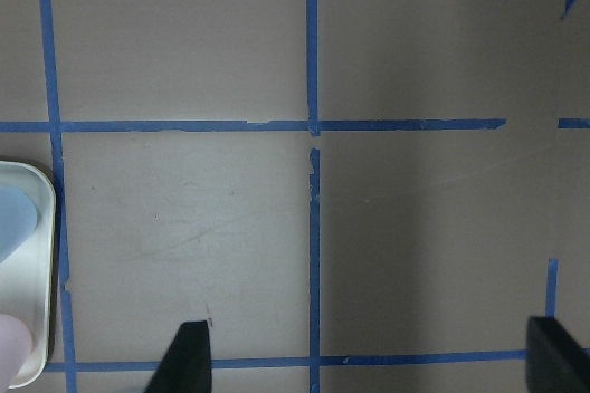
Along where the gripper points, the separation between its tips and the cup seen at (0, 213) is 0.26 metres.
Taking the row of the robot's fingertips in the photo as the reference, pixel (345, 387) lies below it.
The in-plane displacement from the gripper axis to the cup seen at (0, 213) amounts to 0.28 metres to the left and 0.03 metres down.
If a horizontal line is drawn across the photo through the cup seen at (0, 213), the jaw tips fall below it.
